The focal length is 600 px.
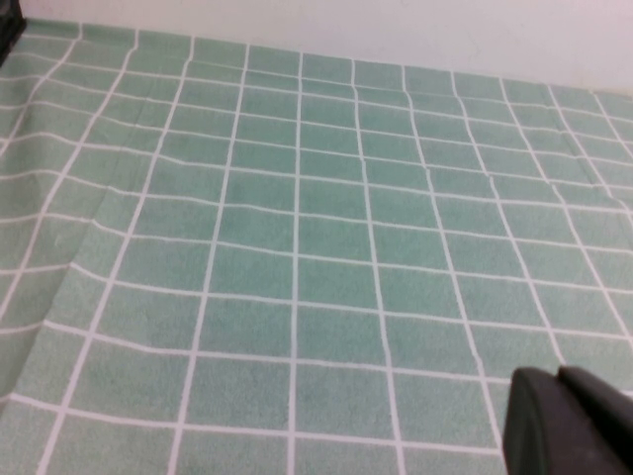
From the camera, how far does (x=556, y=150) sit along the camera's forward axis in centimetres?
46.0

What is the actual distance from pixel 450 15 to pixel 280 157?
20.9cm

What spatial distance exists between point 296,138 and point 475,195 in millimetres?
127

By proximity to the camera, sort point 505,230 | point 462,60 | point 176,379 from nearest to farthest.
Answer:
point 176,379
point 505,230
point 462,60

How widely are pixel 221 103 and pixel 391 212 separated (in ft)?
0.489

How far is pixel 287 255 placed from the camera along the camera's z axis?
327 mm

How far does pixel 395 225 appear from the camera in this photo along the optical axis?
362mm

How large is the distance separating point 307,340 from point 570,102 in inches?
14.53

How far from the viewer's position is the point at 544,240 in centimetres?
37.7

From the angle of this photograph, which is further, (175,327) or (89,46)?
(89,46)

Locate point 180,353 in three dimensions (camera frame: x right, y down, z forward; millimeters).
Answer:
(-57, 49, 268)

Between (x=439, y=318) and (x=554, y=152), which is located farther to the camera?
(x=554, y=152)

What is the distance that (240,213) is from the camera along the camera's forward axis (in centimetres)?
34.5

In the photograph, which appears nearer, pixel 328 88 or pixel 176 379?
pixel 176 379

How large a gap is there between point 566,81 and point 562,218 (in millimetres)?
201

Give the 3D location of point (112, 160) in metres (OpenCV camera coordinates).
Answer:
(-0.117, -0.050, 0.358)

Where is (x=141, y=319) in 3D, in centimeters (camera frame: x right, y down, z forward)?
(-7.7, 3.5, 27.9)

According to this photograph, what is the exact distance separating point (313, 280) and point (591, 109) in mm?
345

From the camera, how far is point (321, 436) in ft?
0.826

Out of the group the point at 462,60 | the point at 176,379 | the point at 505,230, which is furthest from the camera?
the point at 462,60

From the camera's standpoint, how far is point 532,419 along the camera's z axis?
96mm

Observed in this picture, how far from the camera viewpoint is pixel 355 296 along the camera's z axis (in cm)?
31.3

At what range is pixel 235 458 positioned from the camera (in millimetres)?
238
